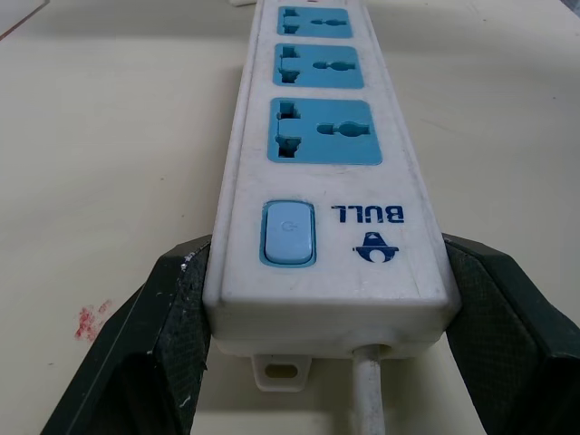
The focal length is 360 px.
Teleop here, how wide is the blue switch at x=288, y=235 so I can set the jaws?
1.2 cm
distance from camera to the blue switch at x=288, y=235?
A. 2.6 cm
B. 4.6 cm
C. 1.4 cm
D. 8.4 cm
D.
